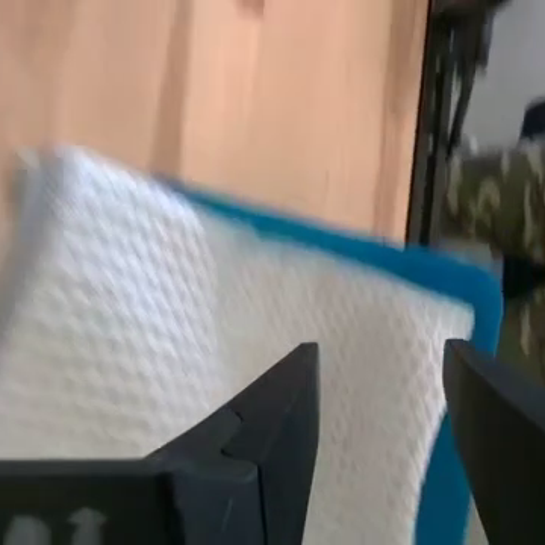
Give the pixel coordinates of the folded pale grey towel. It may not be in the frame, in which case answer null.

column 209, row 377

